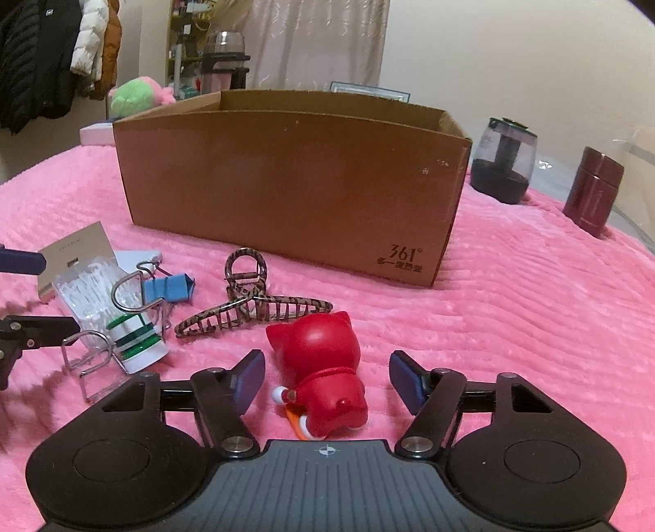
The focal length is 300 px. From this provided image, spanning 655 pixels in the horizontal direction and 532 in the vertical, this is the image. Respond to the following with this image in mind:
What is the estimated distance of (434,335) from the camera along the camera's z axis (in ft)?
0.654

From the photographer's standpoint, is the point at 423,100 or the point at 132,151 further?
the point at 423,100

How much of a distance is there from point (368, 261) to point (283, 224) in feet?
0.248

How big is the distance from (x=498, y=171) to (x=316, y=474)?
58.2 cm

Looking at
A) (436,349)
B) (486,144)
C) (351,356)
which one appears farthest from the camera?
(486,144)

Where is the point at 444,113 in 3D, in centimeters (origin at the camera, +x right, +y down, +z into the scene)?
(14.6, -21.0, 31.6)

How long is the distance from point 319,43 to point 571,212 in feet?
6.243

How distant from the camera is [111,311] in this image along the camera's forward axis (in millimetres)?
165

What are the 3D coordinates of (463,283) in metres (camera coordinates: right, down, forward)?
(0.120, 0.001, 0.249)

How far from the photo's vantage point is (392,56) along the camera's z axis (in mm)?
993

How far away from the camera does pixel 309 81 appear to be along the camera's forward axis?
5.788 feet

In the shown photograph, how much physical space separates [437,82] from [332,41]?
1033 mm

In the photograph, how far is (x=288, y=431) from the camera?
0.144 metres

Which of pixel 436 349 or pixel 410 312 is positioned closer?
pixel 436 349

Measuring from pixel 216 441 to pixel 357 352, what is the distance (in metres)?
0.110

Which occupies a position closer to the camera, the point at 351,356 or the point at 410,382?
the point at 410,382

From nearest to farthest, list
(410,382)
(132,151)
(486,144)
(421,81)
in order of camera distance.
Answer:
(410,382)
(132,151)
(486,144)
(421,81)

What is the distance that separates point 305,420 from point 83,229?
0.298 metres

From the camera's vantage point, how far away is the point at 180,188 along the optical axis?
25.3 centimetres

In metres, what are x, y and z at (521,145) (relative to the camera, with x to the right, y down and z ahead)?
(0.356, -0.251, 0.433)

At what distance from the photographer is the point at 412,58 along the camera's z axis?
97.7 cm

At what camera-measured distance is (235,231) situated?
26.7 cm

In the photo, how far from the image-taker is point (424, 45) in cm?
92.5
